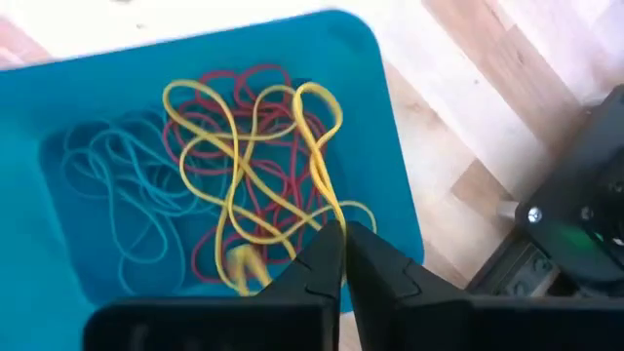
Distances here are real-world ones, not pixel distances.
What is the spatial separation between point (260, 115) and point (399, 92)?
3.60 inches

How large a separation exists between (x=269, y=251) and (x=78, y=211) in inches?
4.26

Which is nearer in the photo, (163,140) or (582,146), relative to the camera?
(163,140)

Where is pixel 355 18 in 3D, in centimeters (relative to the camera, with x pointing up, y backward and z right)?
(6.5, -12.9, 1.7)

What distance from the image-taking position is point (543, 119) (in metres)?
0.227

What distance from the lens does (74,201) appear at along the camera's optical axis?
17.3cm

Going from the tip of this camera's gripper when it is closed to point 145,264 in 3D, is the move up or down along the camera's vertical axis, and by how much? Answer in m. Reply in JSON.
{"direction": "down", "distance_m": 0.032}

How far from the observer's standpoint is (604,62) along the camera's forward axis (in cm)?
23.3

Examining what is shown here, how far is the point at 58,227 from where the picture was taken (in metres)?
0.172

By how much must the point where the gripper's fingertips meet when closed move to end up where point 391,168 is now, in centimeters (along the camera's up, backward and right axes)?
(2.3, -3.9, 2.6)

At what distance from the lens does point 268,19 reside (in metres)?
0.188

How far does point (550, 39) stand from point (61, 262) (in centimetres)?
34.4

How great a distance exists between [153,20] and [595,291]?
325 mm

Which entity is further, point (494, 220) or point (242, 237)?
point (494, 220)

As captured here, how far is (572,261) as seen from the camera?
0.207 metres

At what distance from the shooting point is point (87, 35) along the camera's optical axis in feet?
0.564

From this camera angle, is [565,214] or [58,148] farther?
[565,214]

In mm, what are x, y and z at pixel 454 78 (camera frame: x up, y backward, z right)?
(67, -212, 95)

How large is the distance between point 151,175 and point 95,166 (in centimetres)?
2.9

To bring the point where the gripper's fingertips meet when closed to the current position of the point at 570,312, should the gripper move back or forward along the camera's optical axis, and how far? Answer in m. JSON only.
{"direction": "back", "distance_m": 0.073}

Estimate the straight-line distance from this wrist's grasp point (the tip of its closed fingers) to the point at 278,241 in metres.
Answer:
0.087

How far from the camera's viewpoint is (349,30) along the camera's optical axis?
13.7 cm

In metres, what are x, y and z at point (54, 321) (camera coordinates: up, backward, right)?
(-0.072, -0.157, -0.130)

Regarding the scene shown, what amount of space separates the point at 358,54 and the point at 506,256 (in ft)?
0.561

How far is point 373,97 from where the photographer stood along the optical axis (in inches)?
5.62
